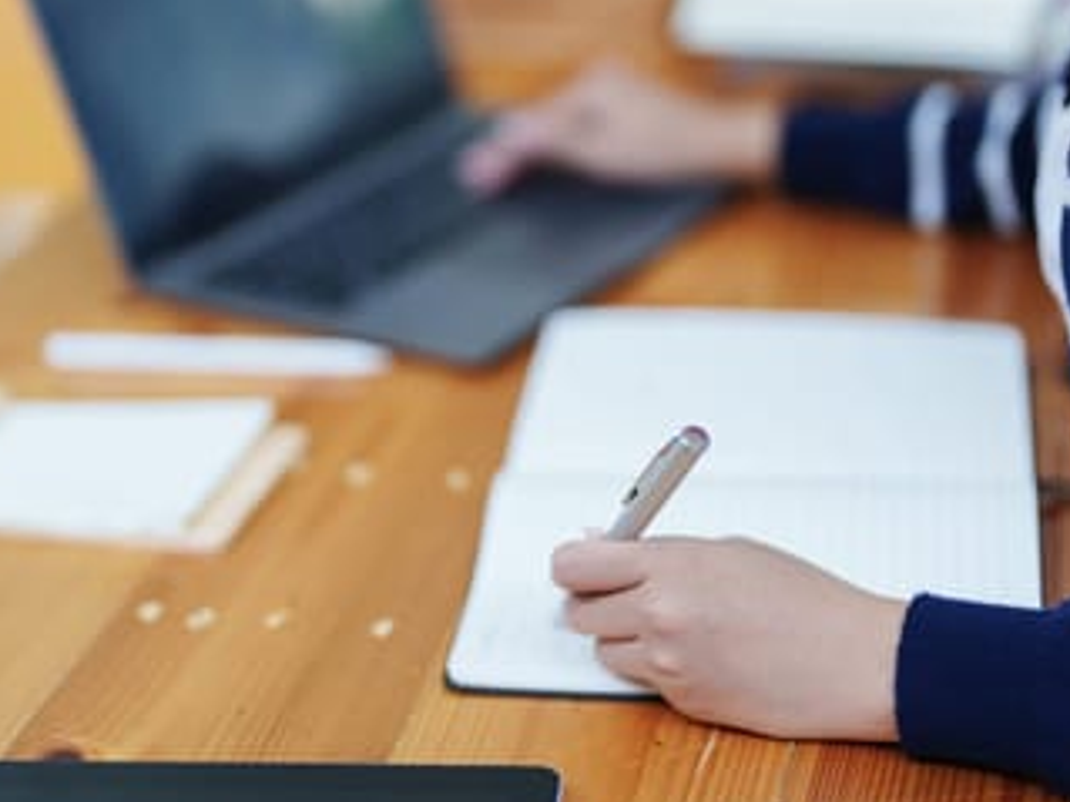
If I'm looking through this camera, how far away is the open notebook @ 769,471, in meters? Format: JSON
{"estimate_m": 1.490}
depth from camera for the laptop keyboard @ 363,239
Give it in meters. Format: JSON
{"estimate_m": 1.752}
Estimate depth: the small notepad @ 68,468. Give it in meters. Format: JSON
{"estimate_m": 1.521}
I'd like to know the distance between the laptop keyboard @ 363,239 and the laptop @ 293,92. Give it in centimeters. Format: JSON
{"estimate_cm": 10.8}
